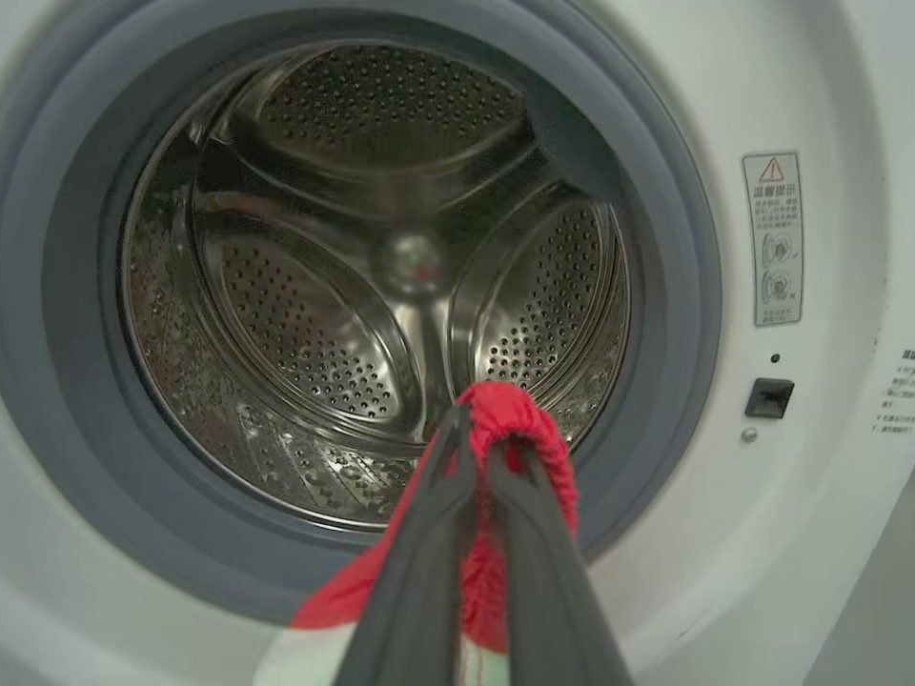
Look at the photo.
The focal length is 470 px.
Input: Give the true size of the grey warning label along its longest axis.
A. 7.9 centimeters B. 15.2 centimeters C. 56.7 centimeters D. 29.4 centimeters
Output: A. 7.9 centimeters
Input: The washing machine from the short Chinese heading, distance?
A. 4.3 centimeters B. 7.6 centimeters
Output: A. 4.3 centimeters
Input: depth from camera for the grey warning label
A. 41.4 centimeters B. 84.0 centimeters C. 170.6 centimeters D. 20.4 centimeters
Output: D. 20.4 centimeters
Input: How far into the scene is the short Chinese heading, counting from the camera?
A. 9.3 centimeters B. 13.5 centimeters C. 19.7 centimeters D. 28.7 centimeters
Output: C. 19.7 centimeters
